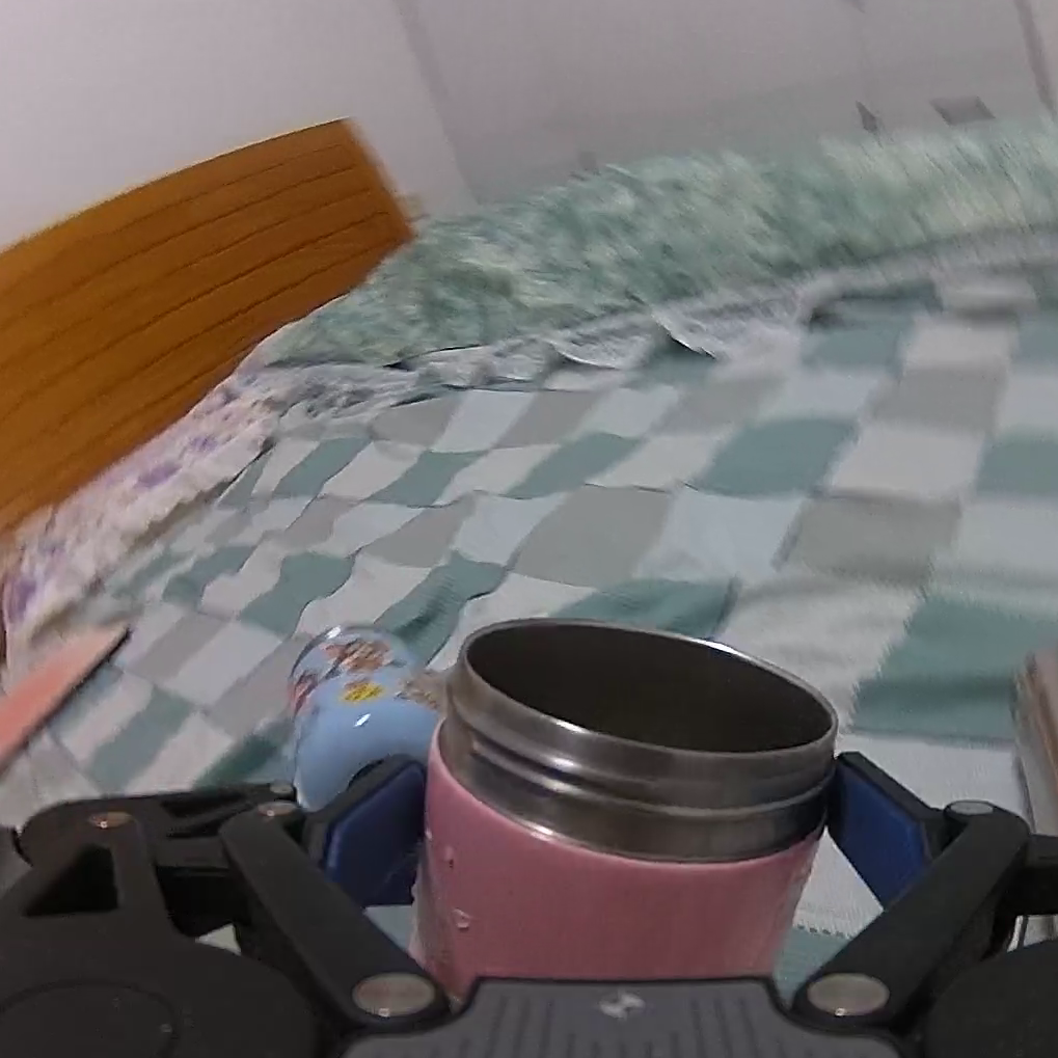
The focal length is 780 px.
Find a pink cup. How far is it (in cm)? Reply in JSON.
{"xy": [625, 789], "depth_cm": 10.3}
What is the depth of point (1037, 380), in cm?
52.8
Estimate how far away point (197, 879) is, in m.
0.079
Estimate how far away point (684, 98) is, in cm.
176.0
